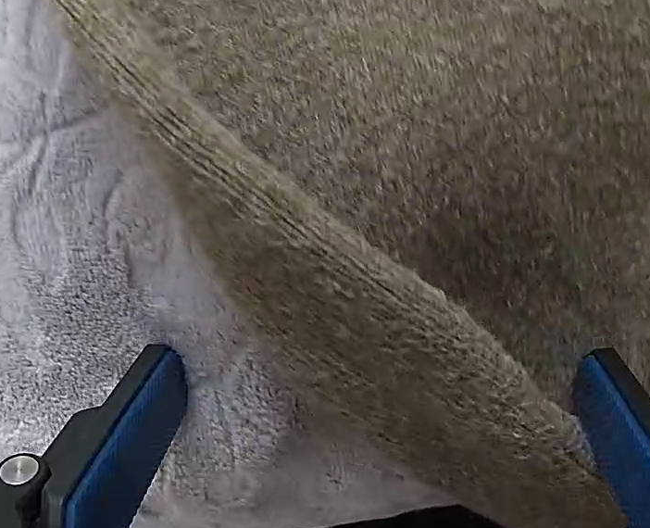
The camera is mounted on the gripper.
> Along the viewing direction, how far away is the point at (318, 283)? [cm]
about 9.4 cm
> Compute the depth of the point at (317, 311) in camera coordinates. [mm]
about 96 mm
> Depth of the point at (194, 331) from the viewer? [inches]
about 4.6 in
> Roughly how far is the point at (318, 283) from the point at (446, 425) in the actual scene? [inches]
about 1.4 in
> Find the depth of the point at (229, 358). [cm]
about 11.6 cm
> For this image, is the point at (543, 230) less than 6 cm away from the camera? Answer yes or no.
no
